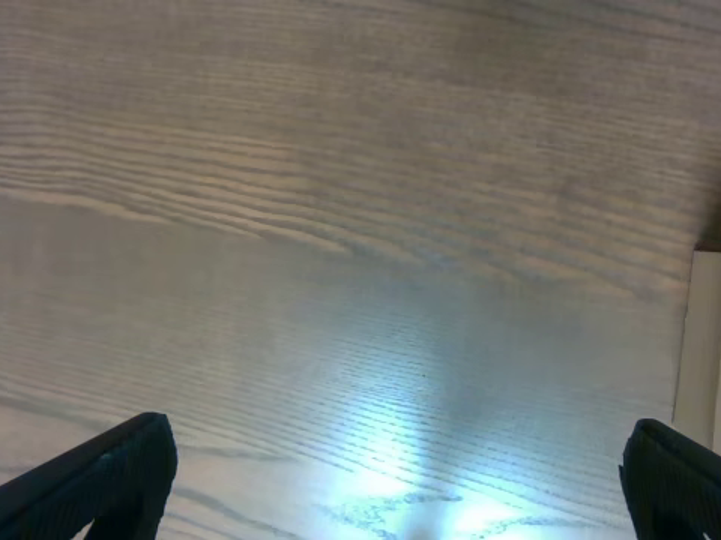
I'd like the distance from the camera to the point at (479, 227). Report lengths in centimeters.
37.4 centimeters
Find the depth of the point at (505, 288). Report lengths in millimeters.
373 millimeters
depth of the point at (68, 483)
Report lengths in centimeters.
7.0 centimeters
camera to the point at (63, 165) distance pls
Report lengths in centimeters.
44.6 centimeters
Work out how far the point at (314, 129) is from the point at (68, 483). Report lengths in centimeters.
35.7 centimeters
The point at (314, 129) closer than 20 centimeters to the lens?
no
